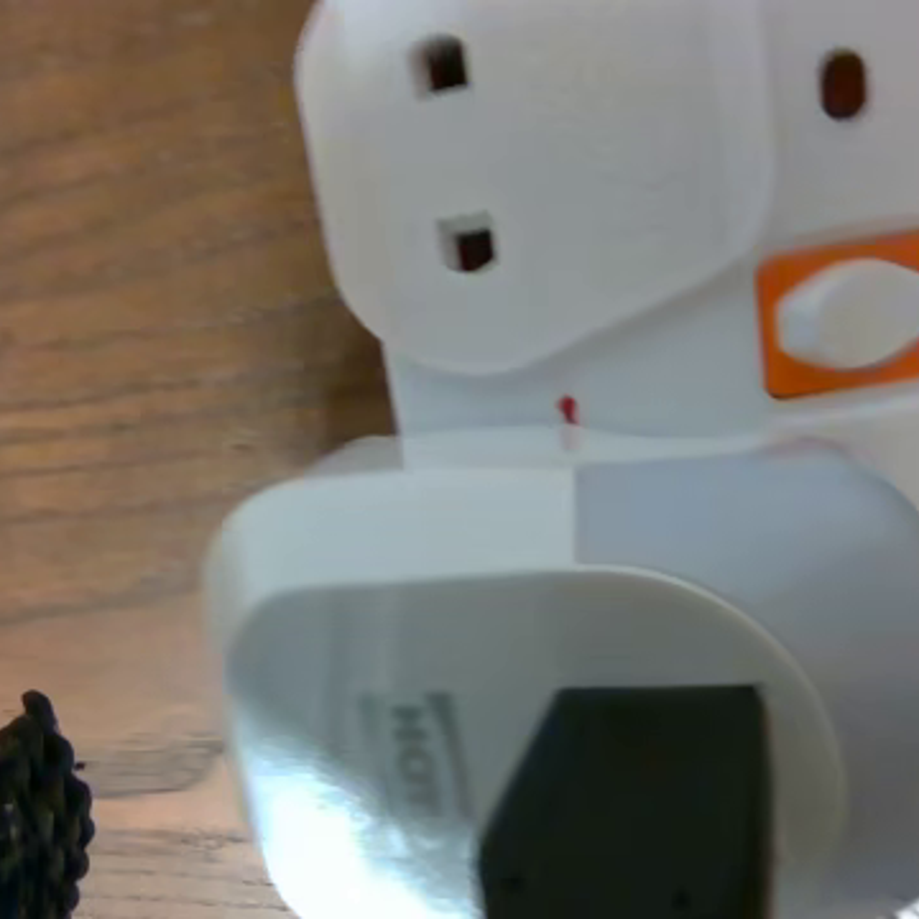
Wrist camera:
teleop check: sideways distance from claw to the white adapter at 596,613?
0.4 inches to the right.

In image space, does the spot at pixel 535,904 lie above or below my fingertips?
Below.

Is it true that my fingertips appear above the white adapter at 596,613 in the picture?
No.

